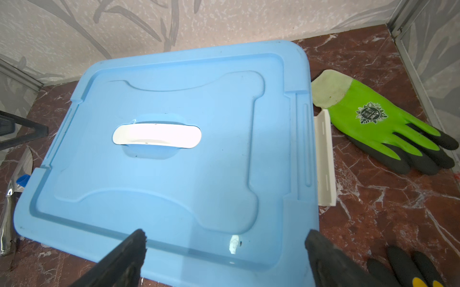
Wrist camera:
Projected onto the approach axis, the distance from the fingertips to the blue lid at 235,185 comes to 5 cm.
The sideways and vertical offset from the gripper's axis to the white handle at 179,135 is 5 cm left and 2 cm up.
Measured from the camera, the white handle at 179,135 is 18 cm away.
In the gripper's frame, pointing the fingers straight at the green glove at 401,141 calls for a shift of 29 cm right and 3 cm down.
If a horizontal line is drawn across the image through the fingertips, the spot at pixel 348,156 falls above it.
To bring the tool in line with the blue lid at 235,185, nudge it right.
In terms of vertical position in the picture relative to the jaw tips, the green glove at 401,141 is further up.
